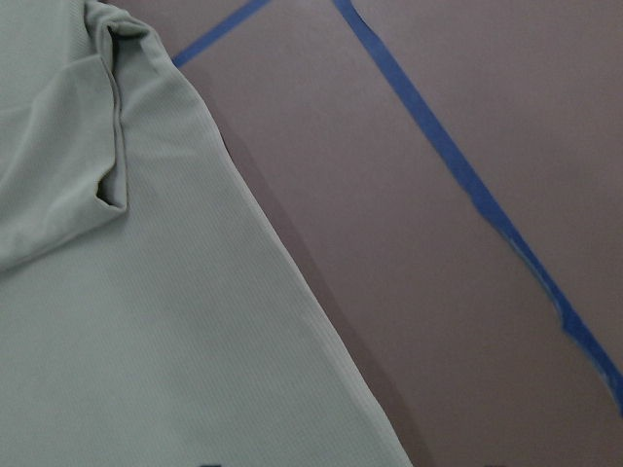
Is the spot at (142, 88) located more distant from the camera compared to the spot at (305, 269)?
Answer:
yep
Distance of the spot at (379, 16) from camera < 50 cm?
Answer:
yep
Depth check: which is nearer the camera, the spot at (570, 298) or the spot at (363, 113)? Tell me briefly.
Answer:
Should be the spot at (570, 298).
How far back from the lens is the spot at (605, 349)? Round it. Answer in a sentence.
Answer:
That's 19 cm.
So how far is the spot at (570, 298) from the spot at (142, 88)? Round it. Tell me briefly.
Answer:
28 cm
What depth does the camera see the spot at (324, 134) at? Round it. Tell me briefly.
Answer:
Close to 25 cm.
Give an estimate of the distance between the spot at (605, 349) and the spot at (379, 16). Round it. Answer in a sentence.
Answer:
It comes to 21 cm.
